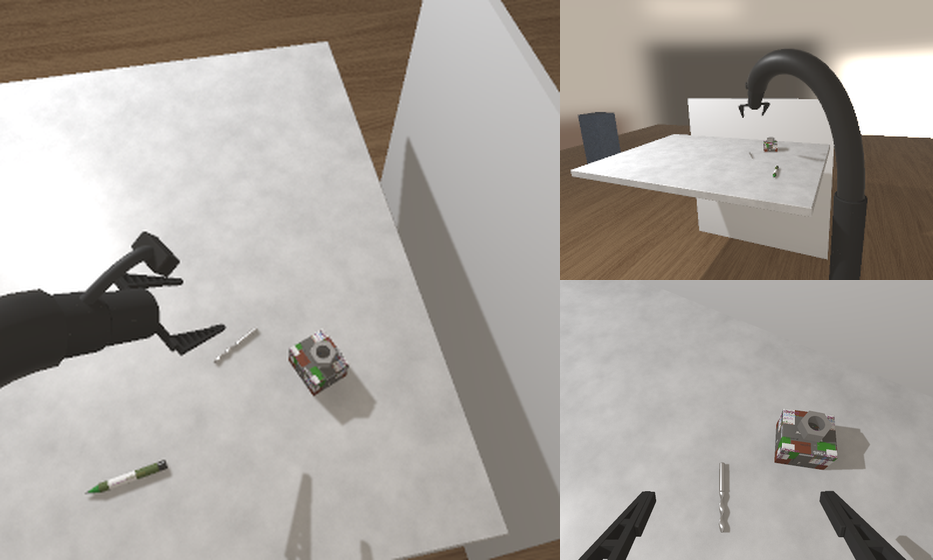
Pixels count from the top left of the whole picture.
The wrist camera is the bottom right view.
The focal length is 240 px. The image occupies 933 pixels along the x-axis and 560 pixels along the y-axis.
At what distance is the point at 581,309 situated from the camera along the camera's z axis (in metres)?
0.446

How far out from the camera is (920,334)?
0.552m

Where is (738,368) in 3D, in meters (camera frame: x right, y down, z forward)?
(-0.014, -0.087, 0.410)

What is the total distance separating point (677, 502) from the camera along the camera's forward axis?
294 mm

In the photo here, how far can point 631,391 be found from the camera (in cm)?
36.6

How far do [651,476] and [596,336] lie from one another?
0.291 m

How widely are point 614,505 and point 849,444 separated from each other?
32.4 centimetres

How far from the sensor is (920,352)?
580 mm

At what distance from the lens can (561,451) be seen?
1.012ft

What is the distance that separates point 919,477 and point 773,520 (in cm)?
21.0

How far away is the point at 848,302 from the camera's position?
56.4 cm

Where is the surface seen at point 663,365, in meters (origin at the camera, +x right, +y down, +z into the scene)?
(-0.140, -0.091, 0.397)

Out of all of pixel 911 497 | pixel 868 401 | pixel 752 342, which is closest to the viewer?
pixel 911 497

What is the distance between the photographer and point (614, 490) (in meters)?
0.292

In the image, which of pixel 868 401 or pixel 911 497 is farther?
pixel 868 401

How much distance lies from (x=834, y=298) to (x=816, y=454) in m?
0.434

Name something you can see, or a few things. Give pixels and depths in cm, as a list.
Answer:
- box (801,448): 29.7 cm
- nut (818,422): 30.9 cm

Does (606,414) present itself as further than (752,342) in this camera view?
No
